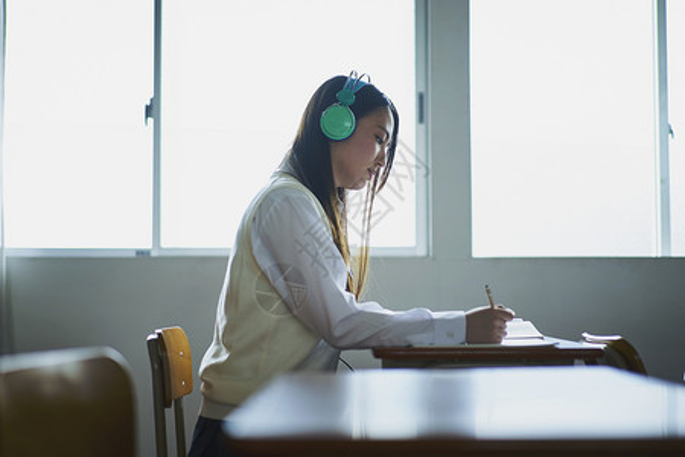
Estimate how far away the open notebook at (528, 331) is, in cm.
170.4
